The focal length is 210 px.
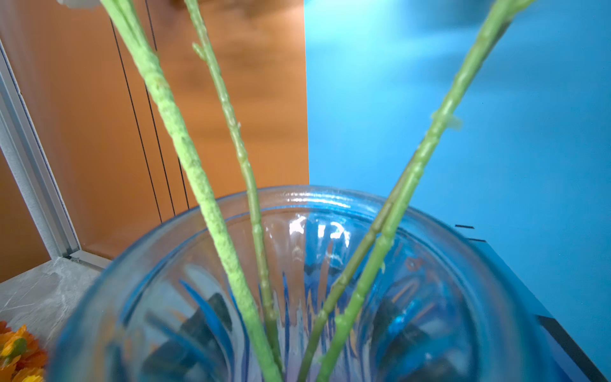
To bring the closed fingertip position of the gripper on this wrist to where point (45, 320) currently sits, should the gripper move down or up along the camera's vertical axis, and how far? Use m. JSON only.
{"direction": "down", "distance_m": 0.138}

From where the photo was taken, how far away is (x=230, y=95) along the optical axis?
254 mm

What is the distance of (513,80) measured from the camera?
16.3 centimetres

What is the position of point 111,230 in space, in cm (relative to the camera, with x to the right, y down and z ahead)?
(-38.6, 8.9, 44.3)

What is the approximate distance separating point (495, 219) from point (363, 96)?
6.22 inches

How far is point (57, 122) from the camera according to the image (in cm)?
40.4

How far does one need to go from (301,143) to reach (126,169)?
0.323m

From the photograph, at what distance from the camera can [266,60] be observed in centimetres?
22.6

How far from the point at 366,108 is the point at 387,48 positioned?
4.8 cm

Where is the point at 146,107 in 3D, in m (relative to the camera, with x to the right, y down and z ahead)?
(-0.218, -0.104, 0.310)

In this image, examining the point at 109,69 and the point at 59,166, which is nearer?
the point at 109,69

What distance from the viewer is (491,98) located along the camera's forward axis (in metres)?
0.170

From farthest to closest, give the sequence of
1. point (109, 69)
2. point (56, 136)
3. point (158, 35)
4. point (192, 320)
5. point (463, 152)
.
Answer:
point (56, 136) → point (109, 69) → point (158, 35) → point (463, 152) → point (192, 320)

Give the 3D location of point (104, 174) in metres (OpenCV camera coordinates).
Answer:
(-0.358, -0.016, 0.396)

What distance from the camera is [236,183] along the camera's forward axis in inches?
11.36

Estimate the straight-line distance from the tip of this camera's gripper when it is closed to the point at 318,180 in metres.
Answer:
0.161

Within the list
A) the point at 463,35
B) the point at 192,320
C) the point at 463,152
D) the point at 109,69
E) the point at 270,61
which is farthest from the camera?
the point at 109,69

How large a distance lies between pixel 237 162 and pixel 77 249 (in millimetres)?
543

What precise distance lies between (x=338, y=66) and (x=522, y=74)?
13.9 centimetres

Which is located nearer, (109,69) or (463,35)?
(463,35)

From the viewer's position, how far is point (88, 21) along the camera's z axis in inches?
11.96

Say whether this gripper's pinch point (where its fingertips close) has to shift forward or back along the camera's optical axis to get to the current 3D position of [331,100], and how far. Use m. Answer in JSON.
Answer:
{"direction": "forward", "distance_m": 0.120}

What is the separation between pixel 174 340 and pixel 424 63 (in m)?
0.229

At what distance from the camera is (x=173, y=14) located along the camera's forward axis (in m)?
0.250

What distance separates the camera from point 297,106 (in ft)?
0.750

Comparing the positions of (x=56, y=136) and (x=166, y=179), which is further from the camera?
(x=56, y=136)

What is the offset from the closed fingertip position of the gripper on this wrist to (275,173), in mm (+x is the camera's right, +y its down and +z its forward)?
(-27, -62, 168)
